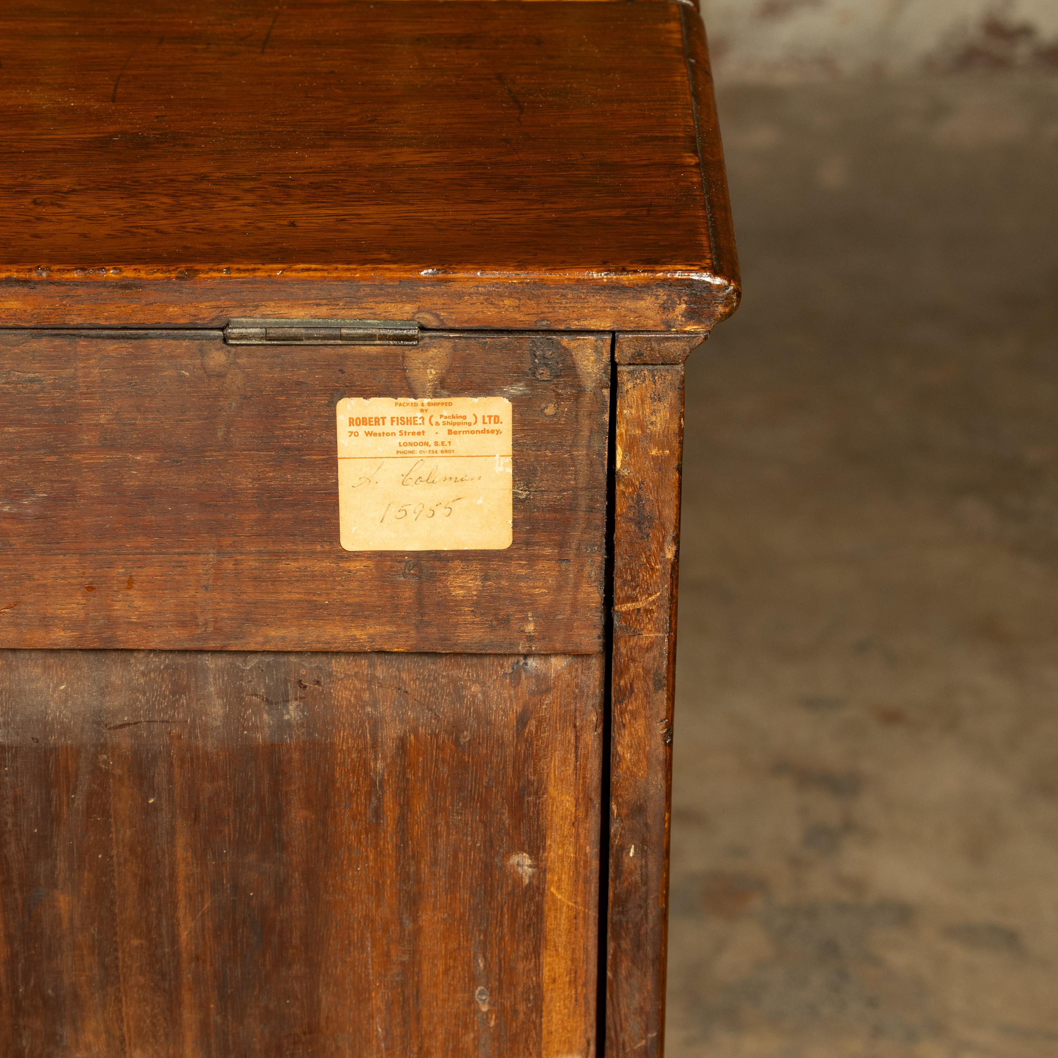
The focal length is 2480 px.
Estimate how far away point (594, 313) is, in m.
0.802
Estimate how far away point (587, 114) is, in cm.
91.8
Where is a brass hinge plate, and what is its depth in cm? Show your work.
Location: (321, 332)
Opposite edges: (224, 332), (421, 332)
Apparent size = 421 - 224 = 197 px
Real size ≈ 6.4 cm
Depth = focal length × real size / apparent size = 2480 × 6.4 / 197 = 80.6 cm
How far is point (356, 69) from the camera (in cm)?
96.9
